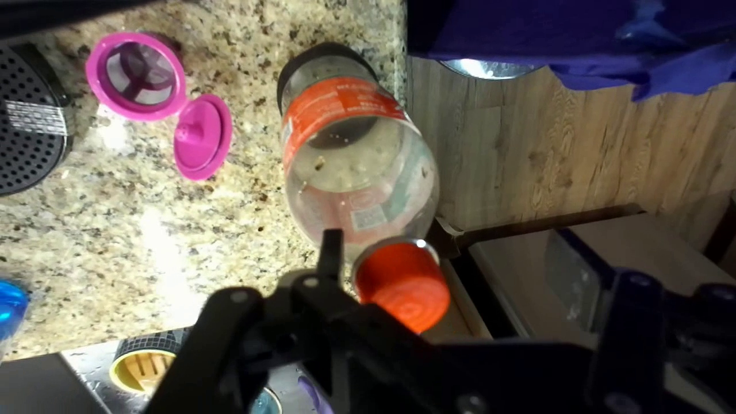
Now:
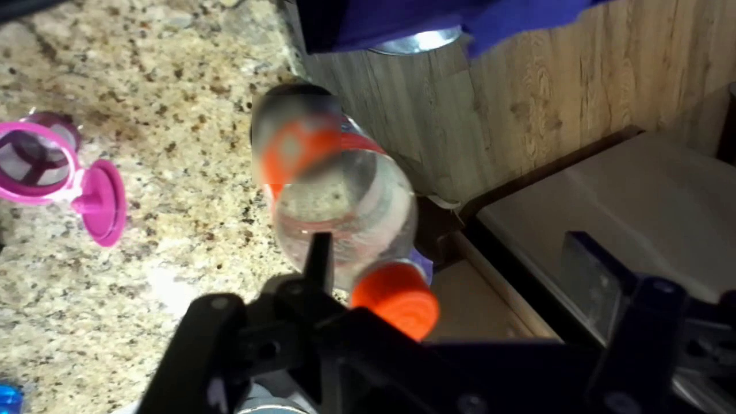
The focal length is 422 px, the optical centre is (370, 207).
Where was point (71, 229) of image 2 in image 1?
[139, 153]
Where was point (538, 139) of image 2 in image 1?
[546, 192]
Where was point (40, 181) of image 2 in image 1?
[137, 99]
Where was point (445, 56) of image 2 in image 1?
[484, 89]
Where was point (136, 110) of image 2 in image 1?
[242, 57]
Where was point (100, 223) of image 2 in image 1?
[196, 155]
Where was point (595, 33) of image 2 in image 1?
[626, 107]
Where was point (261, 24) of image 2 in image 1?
[383, 10]
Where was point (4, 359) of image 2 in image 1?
[26, 260]
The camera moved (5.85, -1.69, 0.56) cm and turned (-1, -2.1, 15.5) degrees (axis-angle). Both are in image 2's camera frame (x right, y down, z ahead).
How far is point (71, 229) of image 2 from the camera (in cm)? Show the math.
Match in image 1: (139, 153)
Lens distortion: small
With the camera's turn undone = (139, 153) rotated by (1, 2.1, -15.5) degrees = (151, 207)
Shift in x = 151 − 71 = 80 px
Pixels from centre = 151 − 370 = -219 px
Depth = (focal length × move right − pixels from centre × move ahead) ÷ shift = (422 × 5.85 − (-219) × 0.56) ÷ 80 = (2468.7 − (-122.64)) ÷ 80 = 2591.34 ÷ 80 = 32.4 cm
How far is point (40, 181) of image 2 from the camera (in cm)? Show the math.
Match in image 1: (137, 99)
Lens distortion: small
With the camera's turn undone = (137, 99) rotated by (1, 2.1, -15.5) degrees = (135, 157)
Shift in x = 135 − 40 = 95 px
Pixels from centre = 135 − 370 = -235 px
Depth = (focal length × move right − pixels from centre × move ahead) ÷ shift = (422 × 5.85 − (-235) × 0.56) ÷ 95 = (2468.7 − (-131.6)) ÷ 95 = 2600.3 ÷ 95 = 27.4 cm
